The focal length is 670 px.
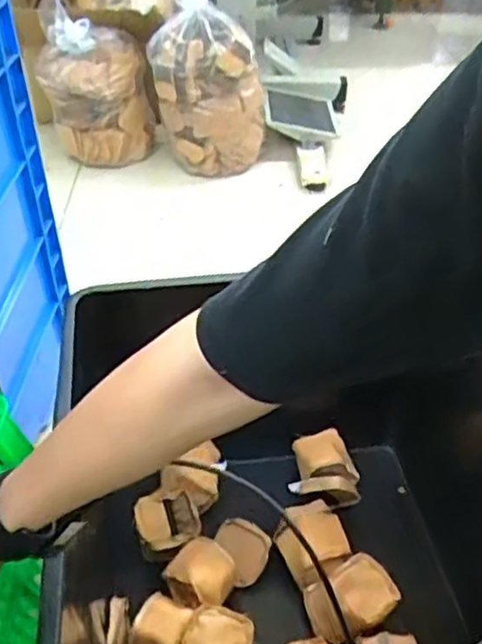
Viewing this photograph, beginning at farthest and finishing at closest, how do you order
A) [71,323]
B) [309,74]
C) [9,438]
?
[309,74] > [71,323] > [9,438]

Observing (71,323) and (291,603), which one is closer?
(71,323)

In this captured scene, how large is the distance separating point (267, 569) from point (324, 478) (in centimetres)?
14.6

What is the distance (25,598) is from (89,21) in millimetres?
1483

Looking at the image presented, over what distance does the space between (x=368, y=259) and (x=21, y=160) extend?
794mm

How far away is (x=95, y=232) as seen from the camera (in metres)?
1.65

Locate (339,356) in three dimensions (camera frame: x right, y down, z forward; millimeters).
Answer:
(47, 17, 328)

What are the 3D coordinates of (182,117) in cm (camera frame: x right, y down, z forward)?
(-15.0, -51.9, 170.9)

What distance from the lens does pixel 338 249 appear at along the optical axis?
0.30 metres

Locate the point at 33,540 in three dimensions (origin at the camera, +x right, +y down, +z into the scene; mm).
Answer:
(-141, 149, 454)

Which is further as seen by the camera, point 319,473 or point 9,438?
point 319,473

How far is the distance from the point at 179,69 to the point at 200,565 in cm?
123.4

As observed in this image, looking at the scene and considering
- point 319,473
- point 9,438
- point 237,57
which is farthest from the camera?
point 237,57

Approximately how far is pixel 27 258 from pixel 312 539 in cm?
58.9

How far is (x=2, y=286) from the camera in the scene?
1.02m

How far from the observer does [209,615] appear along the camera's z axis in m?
0.80

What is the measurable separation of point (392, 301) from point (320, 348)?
0.153 ft

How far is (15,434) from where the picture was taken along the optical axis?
721mm

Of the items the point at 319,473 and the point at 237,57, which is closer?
the point at 319,473

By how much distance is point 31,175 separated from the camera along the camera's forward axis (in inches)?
39.11

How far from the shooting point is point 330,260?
30.4cm

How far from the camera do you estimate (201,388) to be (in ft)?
1.22

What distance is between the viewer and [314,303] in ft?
1.03
